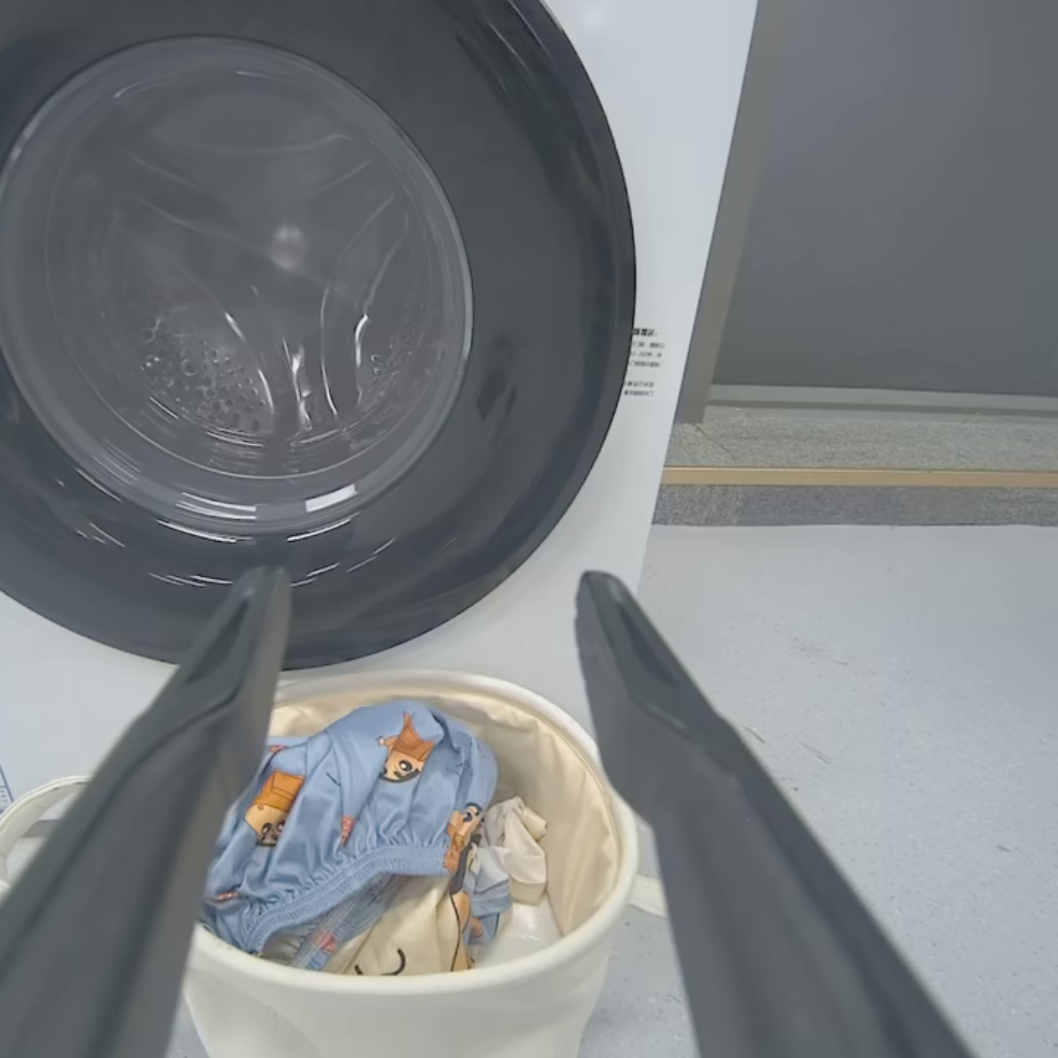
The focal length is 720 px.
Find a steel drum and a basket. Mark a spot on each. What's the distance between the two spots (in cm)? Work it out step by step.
Steel drum: pixel (210, 369), depth: about 50.6 cm
Basket: pixel (576, 869), depth: about 48.9 cm
Gap across the image: about 43.0 cm
Depth gap = 50.6 - 48.9 = 1.7 cm
Straight-line distance = sqrt(gap across the image^2 + depth gap^2) = sqrt(43.0^2 + 1.7^2) = 43.0 cm
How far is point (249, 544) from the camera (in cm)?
53.0
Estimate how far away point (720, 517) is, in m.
1.34
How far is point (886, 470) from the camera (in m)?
1.34
